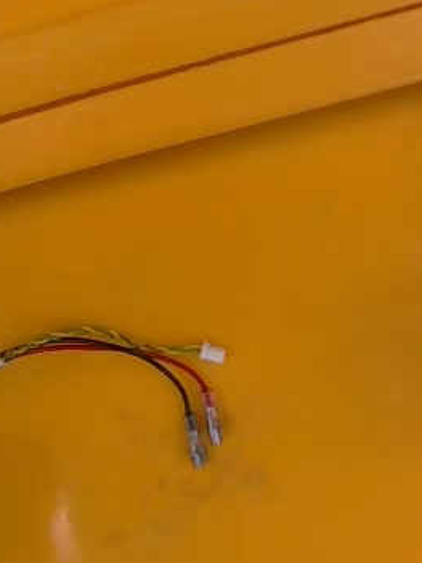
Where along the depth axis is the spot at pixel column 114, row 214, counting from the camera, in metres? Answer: about 0.216 m
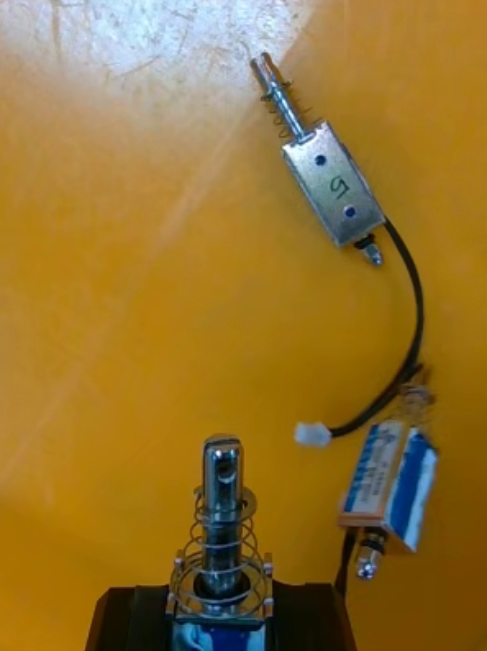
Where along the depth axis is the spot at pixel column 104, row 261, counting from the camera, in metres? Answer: about 0.184 m
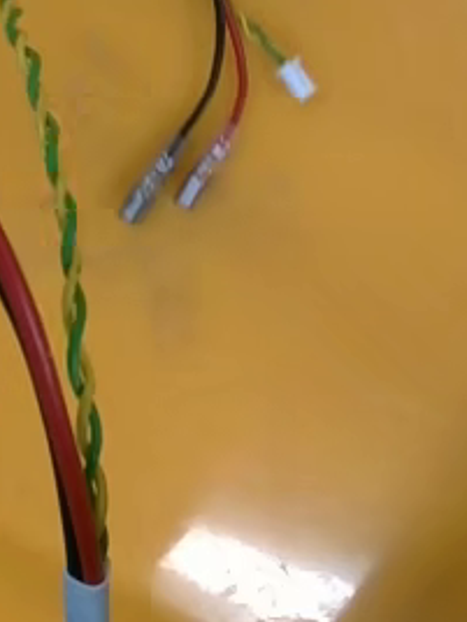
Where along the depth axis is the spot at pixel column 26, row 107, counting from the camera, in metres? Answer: about 0.200 m
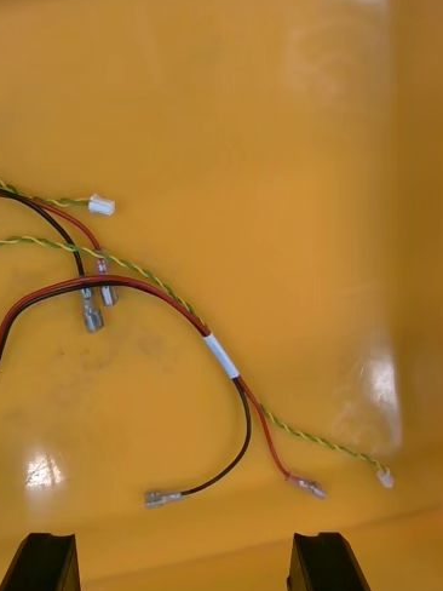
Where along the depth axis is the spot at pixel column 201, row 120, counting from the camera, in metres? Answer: about 0.170 m
